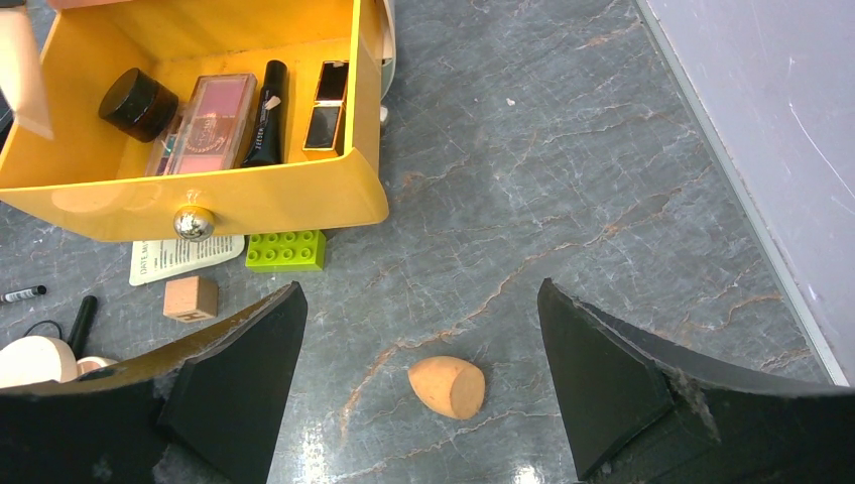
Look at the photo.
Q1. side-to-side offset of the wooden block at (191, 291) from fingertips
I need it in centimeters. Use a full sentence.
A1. The side offset from the fingertips to the wooden block at (191, 291) works out to 19.2 cm left.

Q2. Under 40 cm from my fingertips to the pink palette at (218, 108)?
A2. Yes.

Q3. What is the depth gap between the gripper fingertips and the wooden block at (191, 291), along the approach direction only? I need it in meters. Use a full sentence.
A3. Moving straight along its axis, the tool tip reaches the level of the wooden block at (191, 291) after 0.113 m.

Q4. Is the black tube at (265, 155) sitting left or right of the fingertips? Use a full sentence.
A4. To grasp the black tube at (265, 155), the jaws have to slide left.

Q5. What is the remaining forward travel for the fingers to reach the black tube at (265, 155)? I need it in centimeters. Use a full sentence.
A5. Ignoring sideways offset, the black tube at (265, 155) is ahead of the fingertips along the tool axis by 15.4 cm.

